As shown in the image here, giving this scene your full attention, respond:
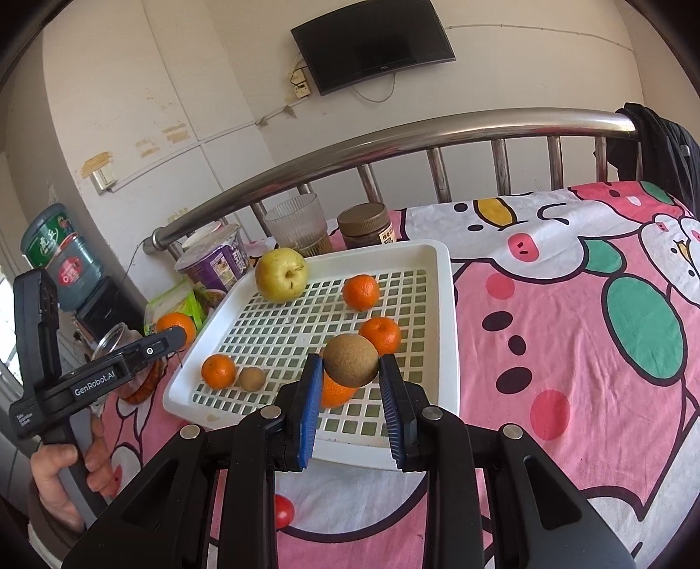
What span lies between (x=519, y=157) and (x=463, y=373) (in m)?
1.53

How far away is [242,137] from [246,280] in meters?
1.33

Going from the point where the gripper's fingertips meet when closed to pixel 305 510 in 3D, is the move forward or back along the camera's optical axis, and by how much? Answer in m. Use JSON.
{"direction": "forward", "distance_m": 0.024}

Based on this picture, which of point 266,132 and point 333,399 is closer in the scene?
point 333,399

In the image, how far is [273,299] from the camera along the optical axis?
0.33 meters

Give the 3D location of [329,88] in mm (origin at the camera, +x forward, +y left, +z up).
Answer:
(1127, 97, 1085)

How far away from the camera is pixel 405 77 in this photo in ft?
3.45

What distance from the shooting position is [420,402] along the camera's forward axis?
83 mm

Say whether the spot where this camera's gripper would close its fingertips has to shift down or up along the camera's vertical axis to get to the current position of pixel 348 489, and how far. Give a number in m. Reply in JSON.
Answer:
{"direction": "down", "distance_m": 0.109}

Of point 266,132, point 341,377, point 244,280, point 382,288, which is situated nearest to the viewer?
point 341,377

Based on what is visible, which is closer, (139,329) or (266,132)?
(139,329)

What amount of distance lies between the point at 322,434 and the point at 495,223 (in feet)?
1.18

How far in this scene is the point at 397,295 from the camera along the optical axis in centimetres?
29.1

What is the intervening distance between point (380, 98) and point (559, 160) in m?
1.15

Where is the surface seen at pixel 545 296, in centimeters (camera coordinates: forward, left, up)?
(22.4, -20.5, -0.4)

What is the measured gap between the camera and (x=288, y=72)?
113.8 cm

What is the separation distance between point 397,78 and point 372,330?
145.1cm

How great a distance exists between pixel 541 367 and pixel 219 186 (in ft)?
4.55

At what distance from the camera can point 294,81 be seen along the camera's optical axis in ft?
3.76

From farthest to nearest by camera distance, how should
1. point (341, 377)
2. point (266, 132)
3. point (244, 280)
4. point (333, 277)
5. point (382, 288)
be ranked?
point (266, 132) > point (244, 280) > point (333, 277) > point (382, 288) > point (341, 377)

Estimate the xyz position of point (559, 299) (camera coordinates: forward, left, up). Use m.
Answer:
(0.212, -0.217, -0.007)

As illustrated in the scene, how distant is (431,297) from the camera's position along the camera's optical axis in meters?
0.27

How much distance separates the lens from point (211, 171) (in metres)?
1.10

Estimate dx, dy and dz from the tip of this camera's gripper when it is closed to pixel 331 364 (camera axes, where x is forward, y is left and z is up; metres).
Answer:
(-0.010, 0.008, 0.004)

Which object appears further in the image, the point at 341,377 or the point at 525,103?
the point at 525,103

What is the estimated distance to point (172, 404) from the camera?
0.775ft

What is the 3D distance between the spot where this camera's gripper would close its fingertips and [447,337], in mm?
102
